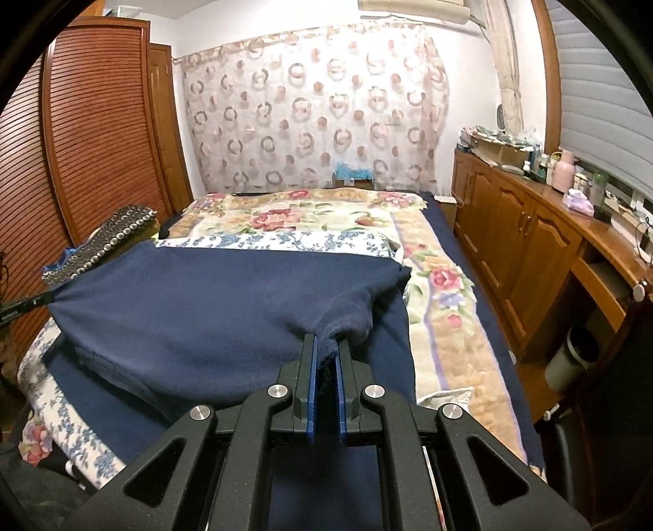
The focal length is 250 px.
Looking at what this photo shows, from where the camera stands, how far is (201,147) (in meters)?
1.897

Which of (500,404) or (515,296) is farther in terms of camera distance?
(515,296)

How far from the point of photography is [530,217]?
859mm

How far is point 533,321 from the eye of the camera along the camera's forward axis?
2.727ft

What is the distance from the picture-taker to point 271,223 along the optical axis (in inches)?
44.25

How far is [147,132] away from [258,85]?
3.453 feet

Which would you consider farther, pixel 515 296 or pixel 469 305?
pixel 515 296

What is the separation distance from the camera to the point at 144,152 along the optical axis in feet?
3.227

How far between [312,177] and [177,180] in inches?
49.06

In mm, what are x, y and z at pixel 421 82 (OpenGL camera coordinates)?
(737, 1497, -1391)

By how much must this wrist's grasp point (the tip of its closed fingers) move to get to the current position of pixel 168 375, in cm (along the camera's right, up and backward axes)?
(-10.2, -2.6, -0.1)

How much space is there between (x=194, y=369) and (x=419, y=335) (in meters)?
0.530

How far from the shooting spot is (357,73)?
144.6 cm

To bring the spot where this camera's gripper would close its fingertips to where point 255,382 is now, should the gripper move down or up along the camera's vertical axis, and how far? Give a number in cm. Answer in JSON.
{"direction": "down", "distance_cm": 2.3}

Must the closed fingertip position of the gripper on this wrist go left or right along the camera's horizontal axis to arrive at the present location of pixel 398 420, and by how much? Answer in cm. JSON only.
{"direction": "right", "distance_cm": 1.9}

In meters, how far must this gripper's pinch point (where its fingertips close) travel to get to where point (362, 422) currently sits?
0.066

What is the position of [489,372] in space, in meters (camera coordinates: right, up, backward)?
(0.370, -0.211, -0.451)

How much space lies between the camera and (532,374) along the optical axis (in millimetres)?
819

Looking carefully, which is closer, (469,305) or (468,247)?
(469,305)

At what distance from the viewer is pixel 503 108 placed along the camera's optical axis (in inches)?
46.15

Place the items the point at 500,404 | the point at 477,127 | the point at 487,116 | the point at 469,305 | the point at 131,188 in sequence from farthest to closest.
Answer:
the point at 487,116
the point at 477,127
the point at 131,188
the point at 469,305
the point at 500,404

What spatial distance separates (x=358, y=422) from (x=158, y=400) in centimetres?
13.8

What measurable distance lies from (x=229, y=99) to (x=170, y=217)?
1.213m

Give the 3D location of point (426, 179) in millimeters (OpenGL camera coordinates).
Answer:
(830, 807, -1842)

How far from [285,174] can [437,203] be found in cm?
129.8

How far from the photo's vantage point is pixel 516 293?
1002mm

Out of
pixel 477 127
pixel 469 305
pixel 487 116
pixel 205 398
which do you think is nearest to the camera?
pixel 205 398
